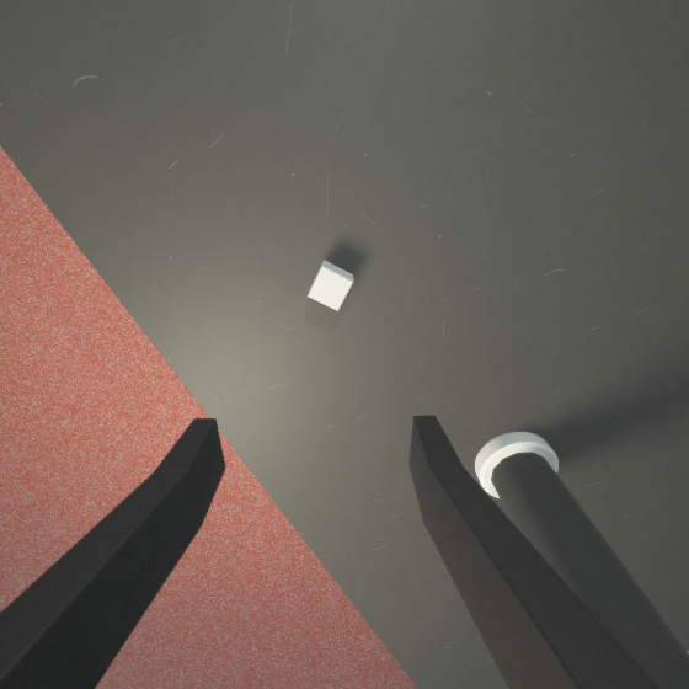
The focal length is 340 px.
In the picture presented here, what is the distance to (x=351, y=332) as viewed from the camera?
1.105ft

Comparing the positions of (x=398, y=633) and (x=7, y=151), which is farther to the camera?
(x=398, y=633)

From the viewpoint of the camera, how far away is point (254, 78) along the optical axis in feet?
0.82

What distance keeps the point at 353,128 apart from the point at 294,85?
0.05 meters

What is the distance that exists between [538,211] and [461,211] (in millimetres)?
66

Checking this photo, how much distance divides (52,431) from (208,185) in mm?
1795

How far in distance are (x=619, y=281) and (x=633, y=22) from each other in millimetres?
192

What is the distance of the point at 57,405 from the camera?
1.45 metres

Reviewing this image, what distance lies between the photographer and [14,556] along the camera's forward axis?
1.88m

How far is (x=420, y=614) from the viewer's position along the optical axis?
543 millimetres

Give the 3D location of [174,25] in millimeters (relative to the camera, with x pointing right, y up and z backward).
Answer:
(-120, 226, -238)

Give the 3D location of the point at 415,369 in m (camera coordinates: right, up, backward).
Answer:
(0.074, -0.027, -0.355)

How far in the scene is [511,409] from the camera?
37.6 centimetres

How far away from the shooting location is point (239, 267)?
0.31m

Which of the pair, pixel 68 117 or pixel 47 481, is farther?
pixel 47 481

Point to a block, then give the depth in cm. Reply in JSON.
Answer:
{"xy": [331, 286], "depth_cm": 29.0}

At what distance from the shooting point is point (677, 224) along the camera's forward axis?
294 millimetres
